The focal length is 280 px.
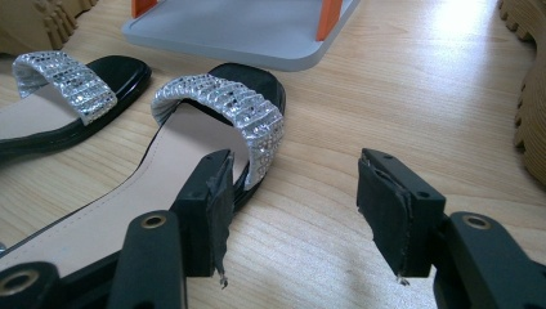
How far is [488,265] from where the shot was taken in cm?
5.1

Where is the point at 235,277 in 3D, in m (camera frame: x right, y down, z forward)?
(-0.018, 0.061, 0.137)

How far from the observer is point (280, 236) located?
14.6cm

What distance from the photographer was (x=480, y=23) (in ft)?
0.766

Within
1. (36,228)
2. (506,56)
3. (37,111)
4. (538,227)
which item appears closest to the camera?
(538,227)

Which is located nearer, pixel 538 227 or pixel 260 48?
pixel 538 227

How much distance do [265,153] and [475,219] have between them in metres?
0.097

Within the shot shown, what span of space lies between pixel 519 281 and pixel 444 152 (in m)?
0.130

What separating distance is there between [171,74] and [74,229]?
18.6 centimetres

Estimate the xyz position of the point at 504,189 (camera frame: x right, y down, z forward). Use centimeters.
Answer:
(11.9, 1.8, 14.3)

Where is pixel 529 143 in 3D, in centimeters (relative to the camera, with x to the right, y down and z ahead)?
(13.3, -0.5, 14.4)

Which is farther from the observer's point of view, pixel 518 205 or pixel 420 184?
pixel 518 205

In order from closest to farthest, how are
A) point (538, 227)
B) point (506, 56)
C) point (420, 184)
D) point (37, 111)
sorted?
point (420, 184) < point (538, 227) < point (506, 56) < point (37, 111)

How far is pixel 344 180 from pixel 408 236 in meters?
0.092

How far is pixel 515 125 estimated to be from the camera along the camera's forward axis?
0.545 ft

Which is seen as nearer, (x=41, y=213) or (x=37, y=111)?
(x=41, y=213)

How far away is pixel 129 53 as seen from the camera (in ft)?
0.986

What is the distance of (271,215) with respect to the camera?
0.508 ft

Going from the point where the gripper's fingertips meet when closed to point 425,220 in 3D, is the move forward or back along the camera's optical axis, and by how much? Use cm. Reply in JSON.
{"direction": "back", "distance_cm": 4.4}

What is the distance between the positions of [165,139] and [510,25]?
278 mm

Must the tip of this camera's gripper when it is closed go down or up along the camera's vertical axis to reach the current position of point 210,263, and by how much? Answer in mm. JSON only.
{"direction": "down", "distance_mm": 22}

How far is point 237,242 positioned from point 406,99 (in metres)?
0.147

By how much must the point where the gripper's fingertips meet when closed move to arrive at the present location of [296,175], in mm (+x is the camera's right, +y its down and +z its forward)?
(6, 7, 56)

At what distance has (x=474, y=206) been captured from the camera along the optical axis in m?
0.140

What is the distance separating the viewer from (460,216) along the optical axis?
0.213ft

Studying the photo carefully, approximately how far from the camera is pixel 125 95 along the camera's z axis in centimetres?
23.1

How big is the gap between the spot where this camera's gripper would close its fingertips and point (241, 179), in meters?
0.049
